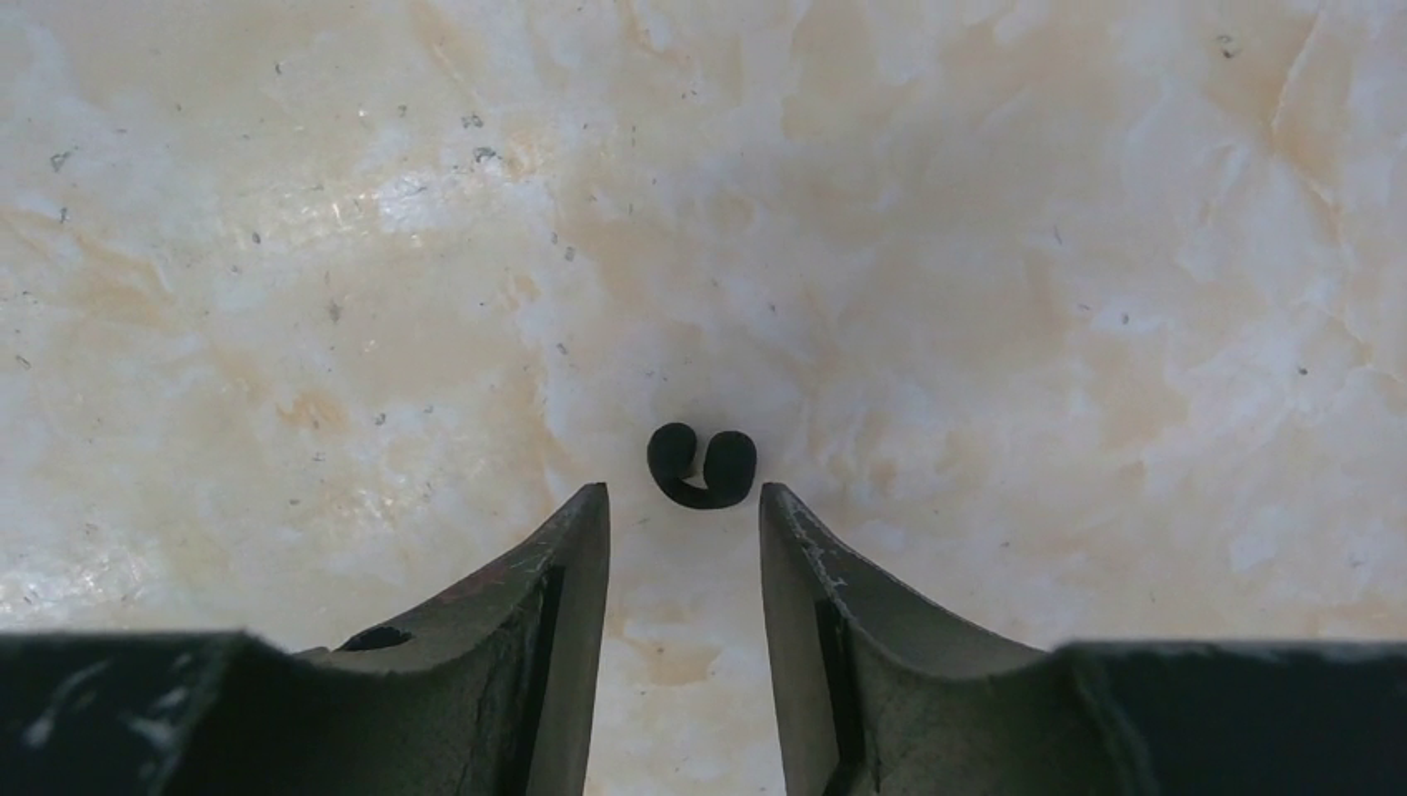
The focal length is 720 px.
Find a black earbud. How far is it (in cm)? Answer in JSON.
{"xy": [730, 456], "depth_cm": 17.4}
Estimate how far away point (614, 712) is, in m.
0.198
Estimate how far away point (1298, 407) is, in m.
0.193
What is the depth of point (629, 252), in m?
0.167
